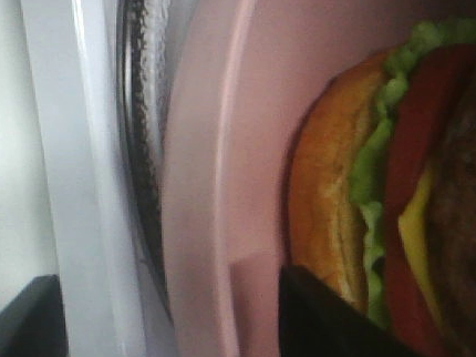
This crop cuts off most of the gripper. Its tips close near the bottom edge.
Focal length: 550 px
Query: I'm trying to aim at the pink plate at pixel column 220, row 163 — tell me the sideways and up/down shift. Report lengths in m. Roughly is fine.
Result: 0.01m to the right; 0.04m up.
